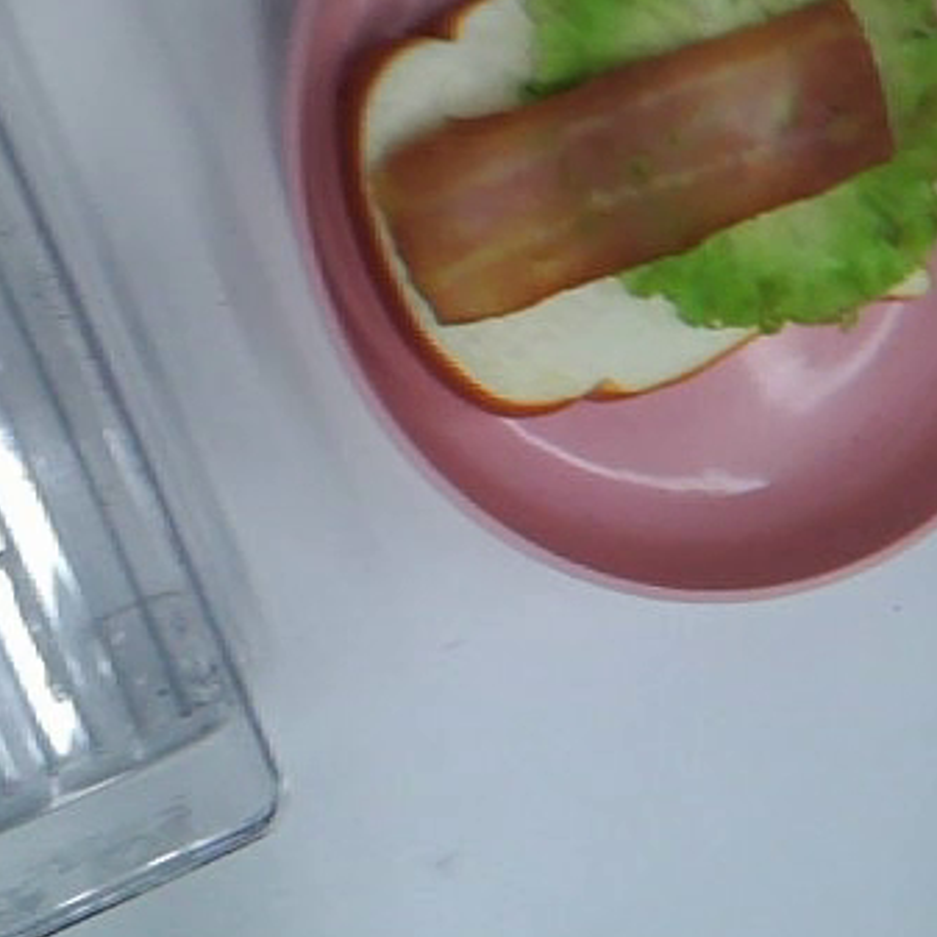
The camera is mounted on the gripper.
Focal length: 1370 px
Measured against the plate seen at (771, 474) and the bacon seen at (590, 182), the gripper tips sit closer to the bacon.
